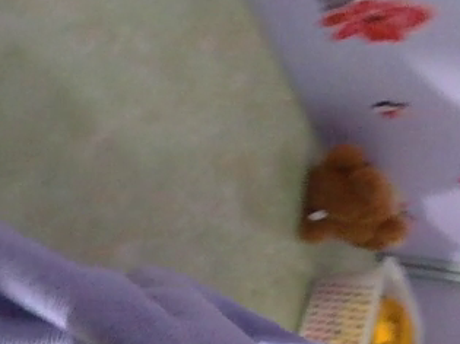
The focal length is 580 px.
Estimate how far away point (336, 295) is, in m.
0.750
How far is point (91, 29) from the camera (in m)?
0.440
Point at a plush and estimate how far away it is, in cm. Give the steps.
Pixel: (351, 200)
Endpoints: (306, 190), (398, 202)
Size in the image = sqrt((398 - 306)^2 + (202 - 190)^2) = 93 px
Physical size ≈ 12.5 cm
Depth = focal length * physical size / size in the image = 580 * 12.5 / 93 = 78.0 cm
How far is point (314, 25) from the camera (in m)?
0.662
